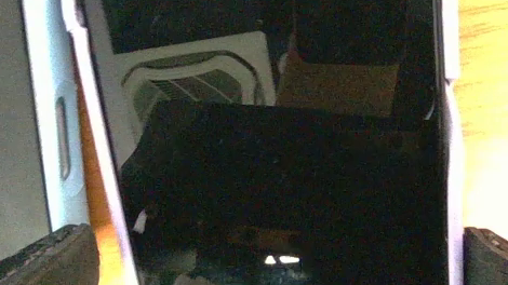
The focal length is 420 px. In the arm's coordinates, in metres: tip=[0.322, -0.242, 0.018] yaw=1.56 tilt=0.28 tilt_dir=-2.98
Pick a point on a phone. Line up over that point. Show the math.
Phone: at (280, 161)
Where the gripper would land: (276, 251)
Gap right in the image ~ 0.001 m
Gap up in the image ~ 0.022 m
Image right, in the arm's axes = (cos(yaw), sin(yaw)) = (cos(1.56), sin(1.56)) = (0.011, 1.000)
Image up, in the arm's axes = (-sin(yaw), cos(yaw)) = (-1.000, 0.011)
Move = gap right * image right + gap up * image up = 0.001 * (0.011, 1.000) + 0.022 * (-1.000, 0.011) = (-0.022, 0.001) m
New position = tip + move = (0.322, -0.242) + (-0.022, 0.001) = (0.300, -0.241) m
Distance to move = sqrt((-0.022)**2 + 0.001**2) = 0.022 m
Already lined up (within 0.02 m)? 0.022 >= 0.02, so no
